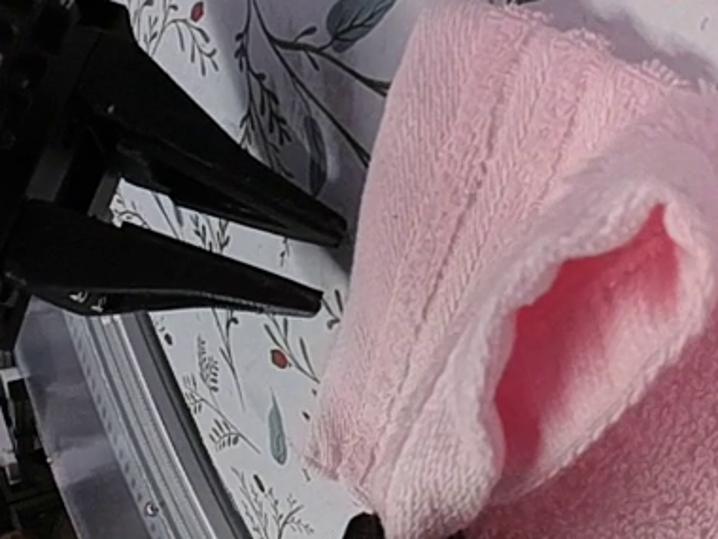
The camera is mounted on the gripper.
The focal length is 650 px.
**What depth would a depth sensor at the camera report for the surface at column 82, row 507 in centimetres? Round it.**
About 65 centimetres.

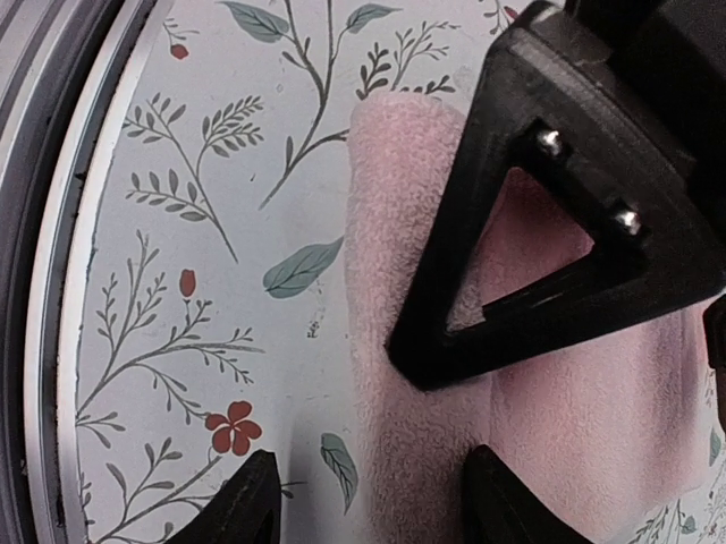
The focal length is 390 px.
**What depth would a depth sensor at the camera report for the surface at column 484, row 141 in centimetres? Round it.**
About 7 centimetres.

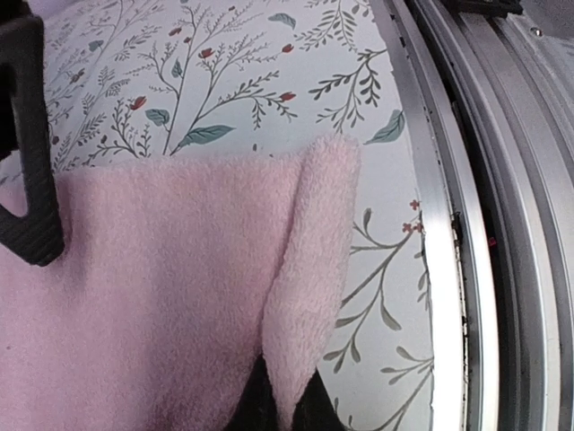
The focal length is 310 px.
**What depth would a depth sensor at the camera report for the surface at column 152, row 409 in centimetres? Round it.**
About 9 centimetres.

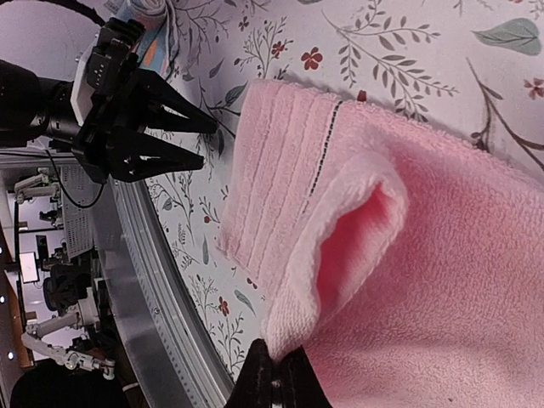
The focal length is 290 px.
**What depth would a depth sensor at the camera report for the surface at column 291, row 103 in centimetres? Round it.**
About 18 centimetres.

